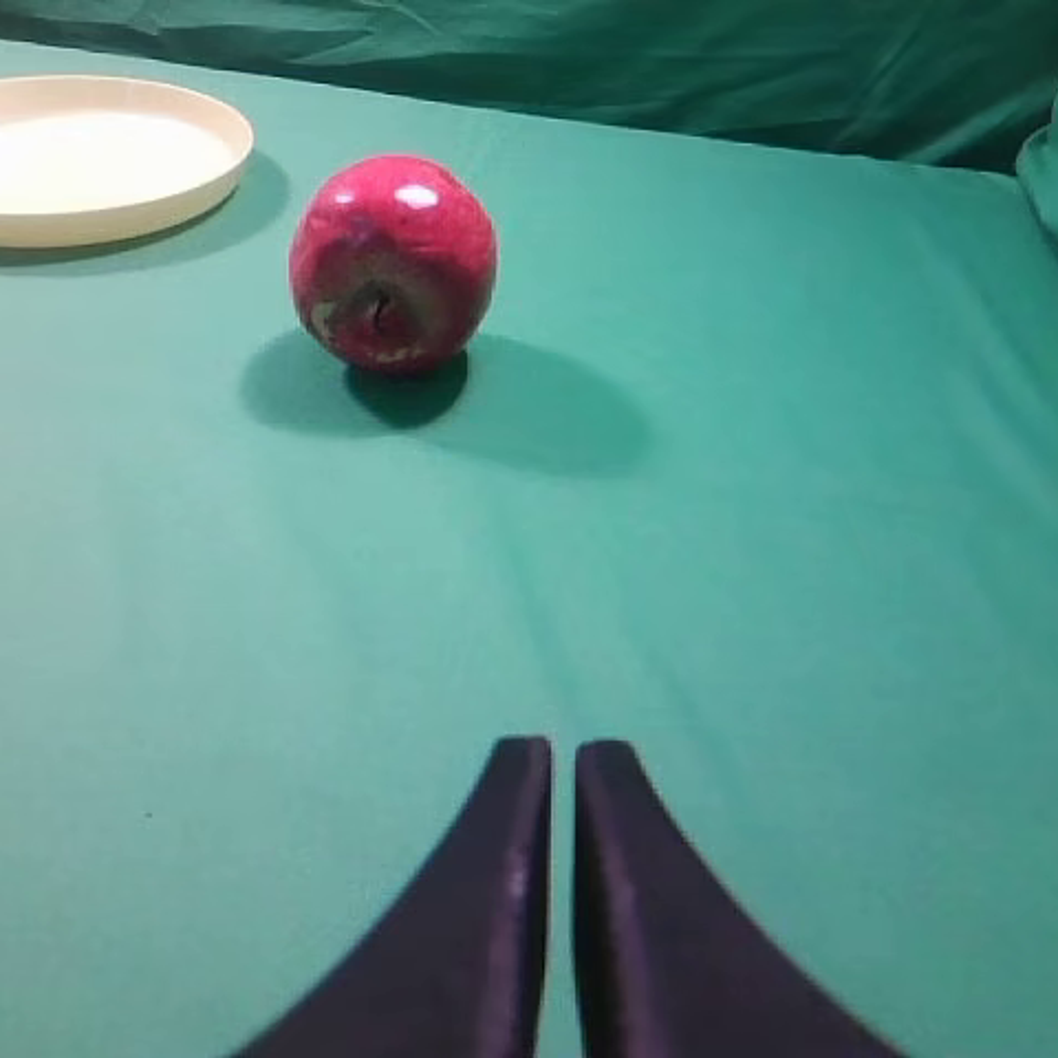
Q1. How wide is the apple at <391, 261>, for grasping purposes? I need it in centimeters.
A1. Roughly 7.0 centimeters

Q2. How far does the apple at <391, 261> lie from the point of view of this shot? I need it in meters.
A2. Roughly 0.439 meters

